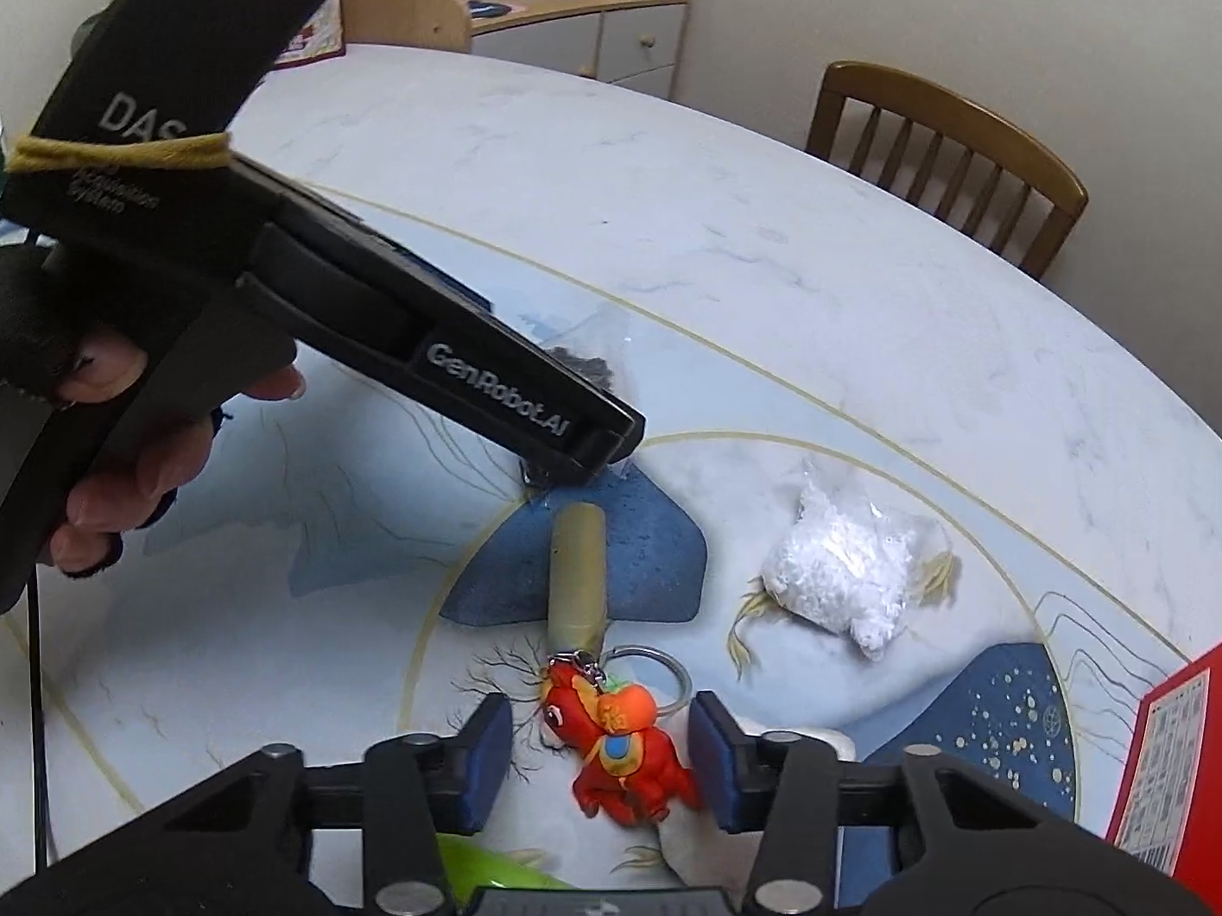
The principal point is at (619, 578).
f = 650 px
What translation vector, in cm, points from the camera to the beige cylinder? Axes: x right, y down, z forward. -0.6, -0.9, 20.0
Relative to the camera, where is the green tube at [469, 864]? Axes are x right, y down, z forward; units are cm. -3.3, 7.9, 14.9
